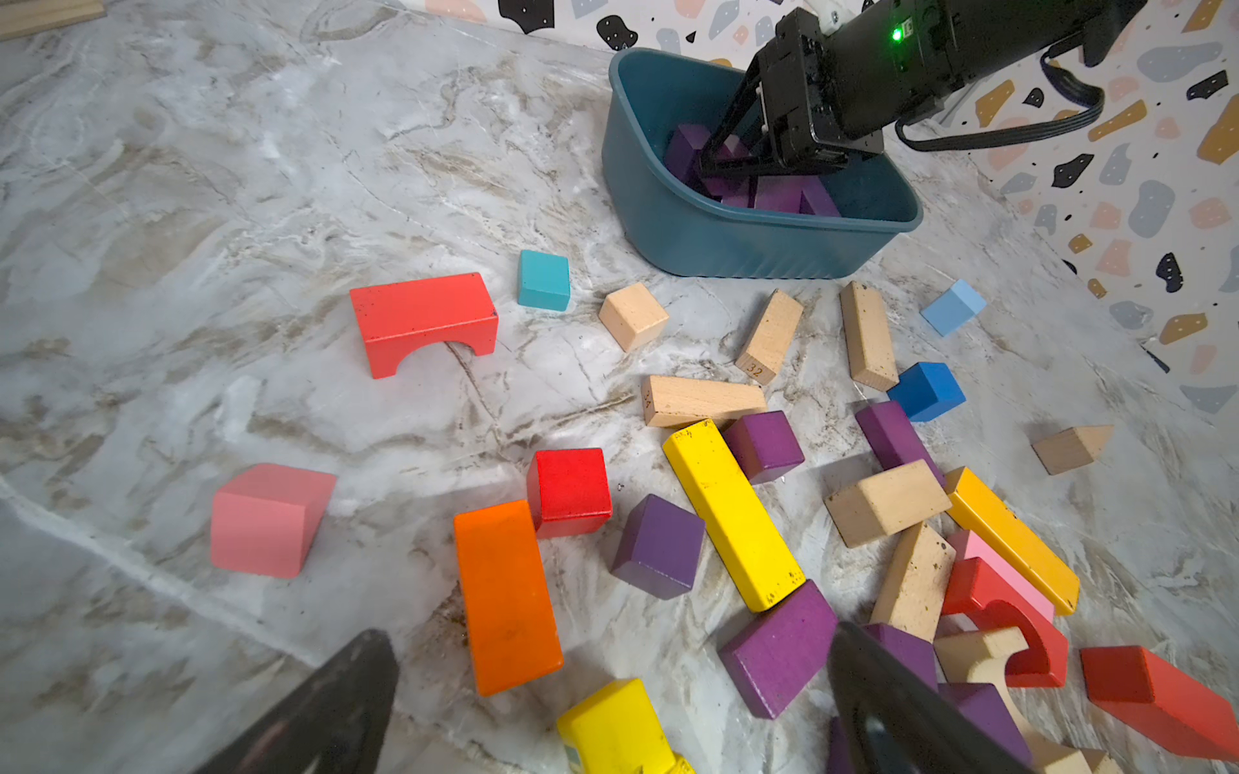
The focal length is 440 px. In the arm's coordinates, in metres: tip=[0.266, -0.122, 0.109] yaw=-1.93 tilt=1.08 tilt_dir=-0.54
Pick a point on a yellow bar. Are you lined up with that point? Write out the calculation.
Yellow bar: at (734, 513)
Going straight down, the gripper lands at: (554, 665)
Offset right in the picture ≈ 0.088 m
Offset up in the picture ≈ 0.063 m
Picture right, in the arm's axes = (cos(yaw), sin(yaw)) = (cos(-1.93), sin(-1.93)) = (-0.352, -0.936)
Picture up, in the arm's axes = (-sin(yaw), cos(yaw)) = (0.936, -0.352)
Move = offset right × picture right + offset up × picture up = 0.088 × (-0.352, -0.936) + 0.063 × (0.936, -0.352) = (0.028, -0.105) m
Target = tip + move = (0.266, -0.122) + (0.028, -0.105) = (0.294, -0.227) m
Distance to move = √(0.028² + (-0.105)²) = 0.109 m
Lined up (within 0.02 m)? 0.109 ≥ 0.02, so no
